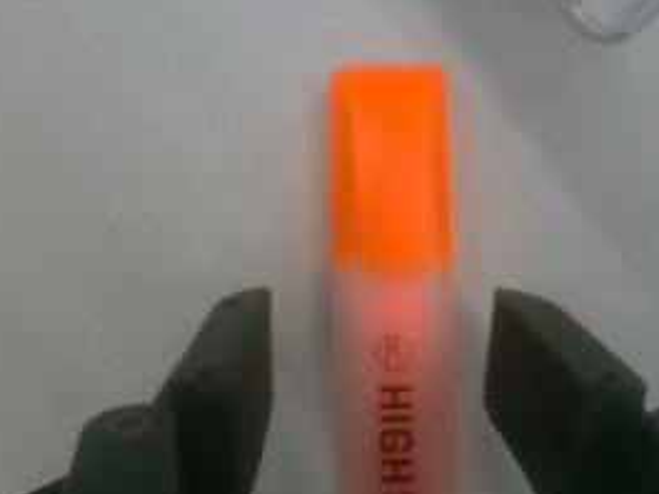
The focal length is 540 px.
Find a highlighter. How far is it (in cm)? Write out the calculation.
Pixel: (385, 303)
Edges: (334, 330), (456, 325)
Size in the image = sqrt((456 - 334)**2 + (330 - 325)**2) = 122 px
True size ~ 2.4 cm
Depth = focal length * true size / size in the image = 540 * 2.4 / 122 = 10.6 cm
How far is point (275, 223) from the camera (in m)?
0.12
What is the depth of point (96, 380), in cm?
12.0
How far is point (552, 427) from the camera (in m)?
0.08
